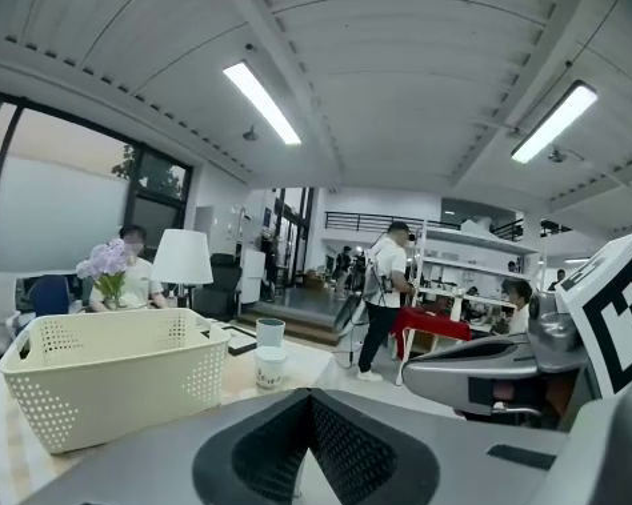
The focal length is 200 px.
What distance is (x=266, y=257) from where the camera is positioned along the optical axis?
13.690ft

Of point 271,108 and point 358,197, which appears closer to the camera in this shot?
point 271,108

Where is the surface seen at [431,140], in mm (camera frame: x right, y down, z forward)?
(1476, -1497, 2365)

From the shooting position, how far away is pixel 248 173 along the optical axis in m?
3.942

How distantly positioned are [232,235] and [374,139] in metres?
2.512

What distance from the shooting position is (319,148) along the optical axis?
3.050 metres

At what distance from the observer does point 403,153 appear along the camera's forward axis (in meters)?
2.813

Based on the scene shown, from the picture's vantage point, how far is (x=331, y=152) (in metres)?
2.769

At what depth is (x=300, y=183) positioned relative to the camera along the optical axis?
12.407ft

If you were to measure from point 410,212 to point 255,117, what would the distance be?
4575mm

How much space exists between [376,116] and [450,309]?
2.382m

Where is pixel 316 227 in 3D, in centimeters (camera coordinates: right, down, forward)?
(2.1, -75.7, 605.1)

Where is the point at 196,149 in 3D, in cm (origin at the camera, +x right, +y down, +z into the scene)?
(-175.1, -161.9, 270.5)

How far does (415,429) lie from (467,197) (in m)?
3.985

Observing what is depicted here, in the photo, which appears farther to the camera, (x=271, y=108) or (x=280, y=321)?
(x=271, y=108)

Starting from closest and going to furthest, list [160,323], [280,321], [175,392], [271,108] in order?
1. [175,392]
2. [160,323]
3. [280,321]
4. [271,108]

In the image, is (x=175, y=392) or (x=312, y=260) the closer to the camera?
(x=175, y=392)

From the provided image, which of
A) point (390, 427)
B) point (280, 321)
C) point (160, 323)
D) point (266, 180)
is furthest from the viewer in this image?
point (266, 180)

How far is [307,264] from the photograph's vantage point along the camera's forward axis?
6.075 metres

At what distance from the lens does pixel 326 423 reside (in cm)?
7.3

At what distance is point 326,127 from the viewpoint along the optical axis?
241.6cm

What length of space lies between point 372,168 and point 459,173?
138.0 centimetres

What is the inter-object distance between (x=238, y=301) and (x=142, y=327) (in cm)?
197.0
